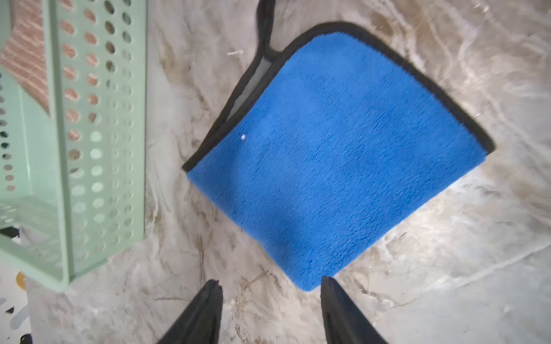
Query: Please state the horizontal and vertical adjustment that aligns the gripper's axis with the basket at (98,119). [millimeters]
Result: 148 millimeters left; 54 millimeters up
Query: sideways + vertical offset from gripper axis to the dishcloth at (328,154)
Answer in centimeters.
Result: 4.4 centimeters right; 3.3 centimeters up
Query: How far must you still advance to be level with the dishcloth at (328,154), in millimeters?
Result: 81 millimeters
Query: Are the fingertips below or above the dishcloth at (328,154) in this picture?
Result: below
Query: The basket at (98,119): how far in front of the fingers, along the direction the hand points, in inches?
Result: 4.1 inches
